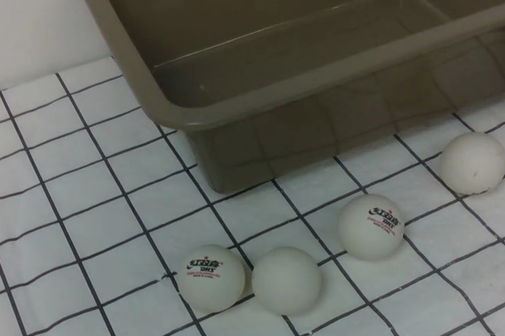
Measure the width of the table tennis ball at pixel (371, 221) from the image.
about 0.037m
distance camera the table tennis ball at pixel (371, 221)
about 0.370m
